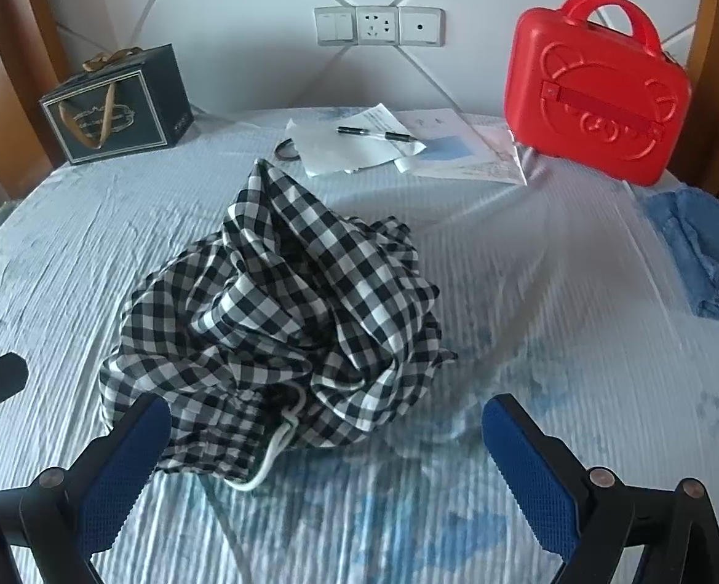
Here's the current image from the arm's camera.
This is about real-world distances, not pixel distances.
**Question:** how far apart point (350,535) and point (420,455)
**Answer:** 8.8 cm.

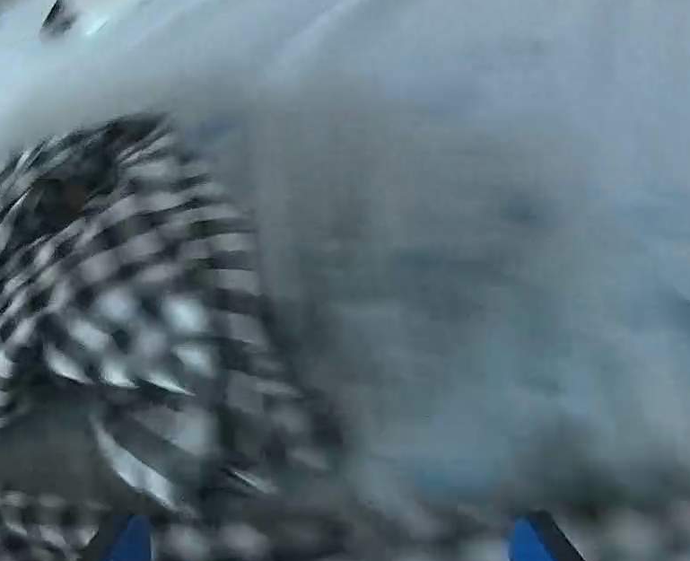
**Question:** how far apart point (7,92) and point (458,179)
**Answer:** 38.5 cm.

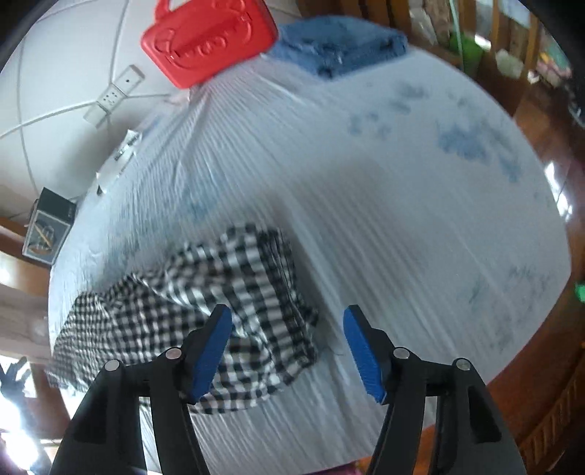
**Question:** how far apart point (169,250) and point (361,190)
**Answer:** 26.7 cm.

